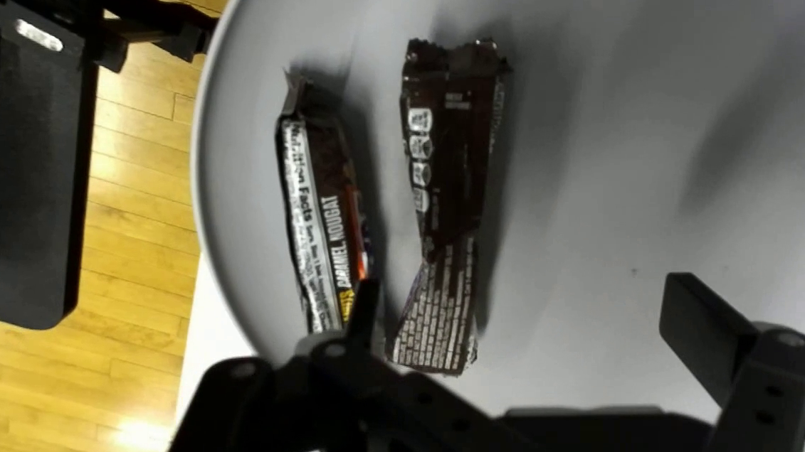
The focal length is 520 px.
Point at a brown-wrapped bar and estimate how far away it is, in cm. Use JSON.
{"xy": [327, 227], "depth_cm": 17.9}
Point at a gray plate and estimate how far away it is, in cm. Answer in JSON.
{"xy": [685, 163], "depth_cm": 19.3}
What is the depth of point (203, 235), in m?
0.19
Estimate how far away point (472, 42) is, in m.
0.18
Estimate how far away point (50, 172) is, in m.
0.29
